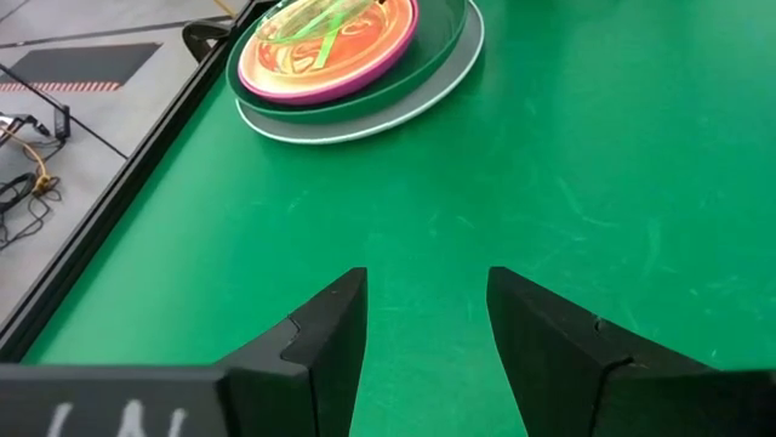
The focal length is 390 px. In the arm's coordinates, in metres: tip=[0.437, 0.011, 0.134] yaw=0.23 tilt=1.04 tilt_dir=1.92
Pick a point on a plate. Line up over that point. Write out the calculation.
Plate: at (346, 131)
Where the gripper would land: (463, 407)
Gap right in the image ≈ -0.072 m
Gap up in the image ≈ 0.217 m
Image right, in the arm's axes = (cos(yaw), sin(yaw)) = (cos(0.23), sin(0.23)) = (0.974, 0.228)
Image up, in the arm's axes = (-sin(yaw), cos(yaw)) = (-0.228, 0.974)
Move = gap right · image right + gap up · image up = -0.072 · (0.974, 0.228) + 0.217 · (-0.228, 0.974) = (-0.120, 0.195) m
New position = tip + move = (0.437, 0.011) + (-0.120, 0.195) = (0.317, 0.206) m
Distance to move = √((-0.120)² + 0.195²) = 0.229 m
Lined up before moving (within 0.02 m)? 0.229 ≥ 0.02, so no
